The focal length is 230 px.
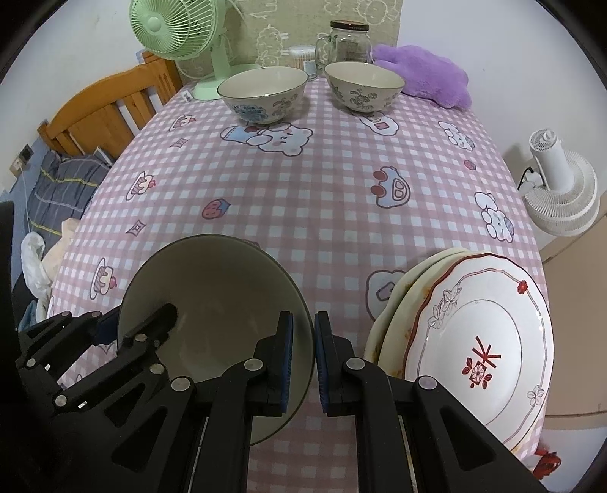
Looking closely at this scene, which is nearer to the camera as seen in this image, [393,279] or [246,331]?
[246,331]

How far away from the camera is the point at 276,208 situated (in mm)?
234

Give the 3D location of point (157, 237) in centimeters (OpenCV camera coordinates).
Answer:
(-16.1, -2.5, 22.6)

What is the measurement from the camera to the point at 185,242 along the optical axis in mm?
135

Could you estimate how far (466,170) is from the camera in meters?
0.261

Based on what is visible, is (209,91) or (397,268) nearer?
(397,268)

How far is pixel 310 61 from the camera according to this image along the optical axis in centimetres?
33.0

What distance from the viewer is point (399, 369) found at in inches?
4.96

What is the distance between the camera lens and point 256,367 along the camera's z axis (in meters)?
0.076

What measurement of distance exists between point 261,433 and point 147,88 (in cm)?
81.5

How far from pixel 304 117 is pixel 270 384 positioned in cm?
34.8

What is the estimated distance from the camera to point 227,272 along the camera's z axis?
14.5 cm

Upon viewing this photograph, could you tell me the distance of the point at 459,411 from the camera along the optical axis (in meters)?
0.050

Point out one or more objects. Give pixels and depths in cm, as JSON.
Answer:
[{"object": "large bowl", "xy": [216, 319], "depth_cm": 15.3}]

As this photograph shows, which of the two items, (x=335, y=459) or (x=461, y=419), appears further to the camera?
(x=335, y=459)

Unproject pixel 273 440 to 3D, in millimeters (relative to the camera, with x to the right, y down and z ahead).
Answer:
(-23, 144, 145)

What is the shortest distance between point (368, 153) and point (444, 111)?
0.889ft

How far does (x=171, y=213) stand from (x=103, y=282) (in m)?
0.124
